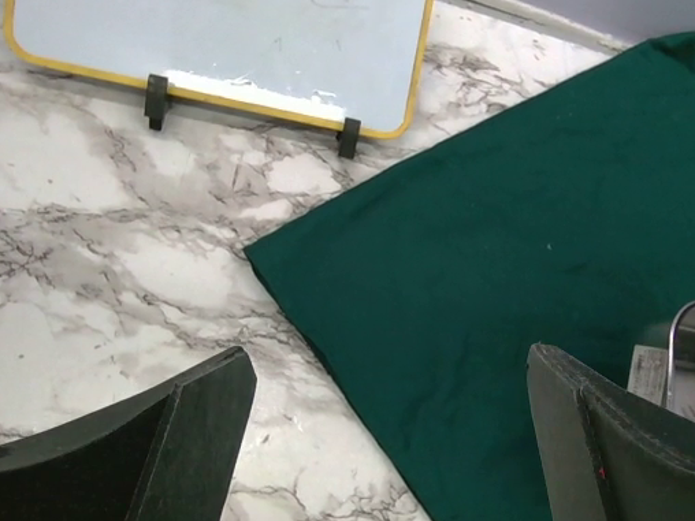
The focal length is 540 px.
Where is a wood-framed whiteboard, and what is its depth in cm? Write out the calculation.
Position in the image: (305, 38)
Opposite edges: (11, 47), (423, 47)
Span in the image = 423 - 11 = 412 px
Real span ≈ 30.0 cm
Distance = focal length * real span / span in the image = 540 * 30.0 / 412 = 39.3 cm
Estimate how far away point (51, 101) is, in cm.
40.2
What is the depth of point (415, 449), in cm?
38.2
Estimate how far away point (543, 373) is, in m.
0.133
